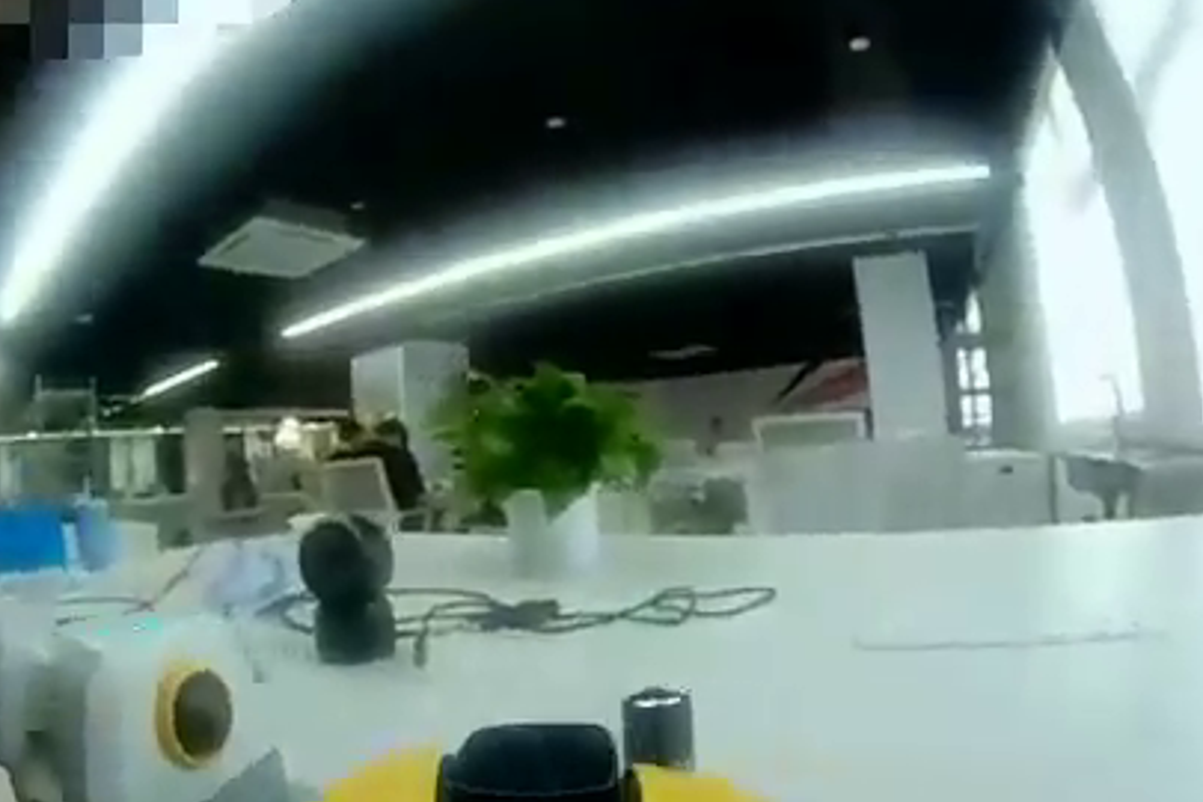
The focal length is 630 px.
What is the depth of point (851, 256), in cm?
461.5
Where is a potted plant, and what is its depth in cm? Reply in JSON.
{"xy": [542, 438], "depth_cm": 88.4}
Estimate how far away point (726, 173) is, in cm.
346.1
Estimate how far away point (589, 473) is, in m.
0.89
